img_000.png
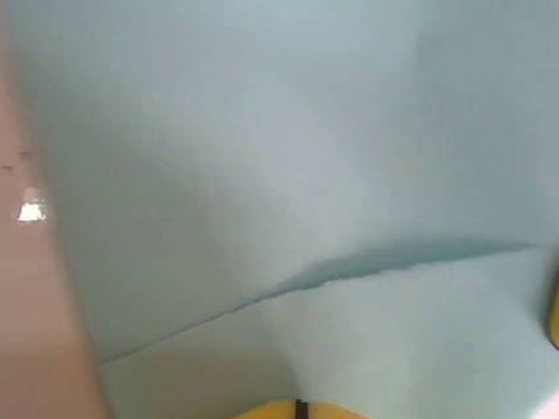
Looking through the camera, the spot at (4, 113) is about 7.1cm away.
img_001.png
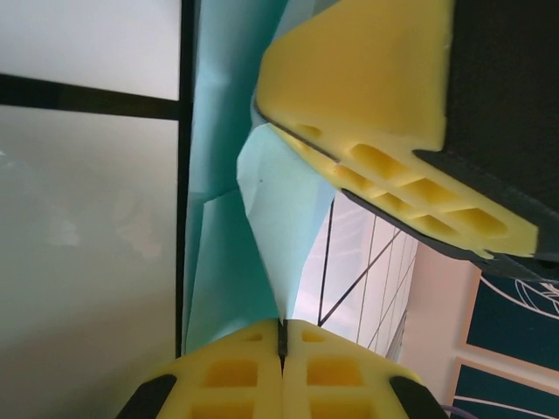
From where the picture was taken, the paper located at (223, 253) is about 9.3cm away.
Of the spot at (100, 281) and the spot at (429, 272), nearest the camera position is the spot at (100, 281).
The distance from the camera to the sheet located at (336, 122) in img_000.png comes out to 10.4cm.
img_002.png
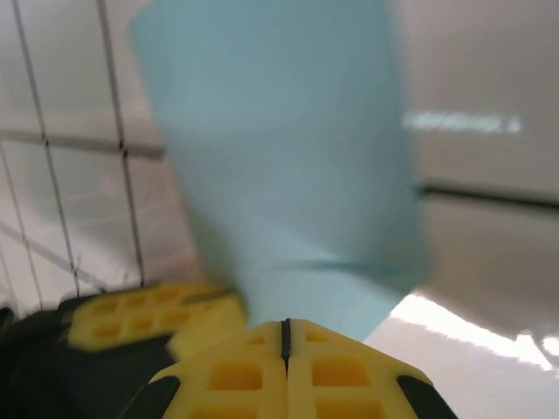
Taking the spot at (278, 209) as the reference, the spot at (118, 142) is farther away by 5.3cm.
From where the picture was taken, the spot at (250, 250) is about 14.0cm away.
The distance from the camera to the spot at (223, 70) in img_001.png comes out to 8.1cm.
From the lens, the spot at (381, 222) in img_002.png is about 10.2cm away.
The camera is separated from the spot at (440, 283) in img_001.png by 63.9cm.
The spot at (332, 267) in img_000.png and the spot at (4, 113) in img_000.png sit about 6.5cm from each other.
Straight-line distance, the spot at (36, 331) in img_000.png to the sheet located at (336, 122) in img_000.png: 6.5cm.
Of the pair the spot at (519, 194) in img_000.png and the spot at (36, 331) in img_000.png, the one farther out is the spot at (519, 194) in img_000.png.
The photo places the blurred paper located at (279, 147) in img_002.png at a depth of 11.8cm.
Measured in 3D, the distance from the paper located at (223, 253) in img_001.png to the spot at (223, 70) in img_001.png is 4.6cm.
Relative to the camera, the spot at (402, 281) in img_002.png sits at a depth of 10.3cm.
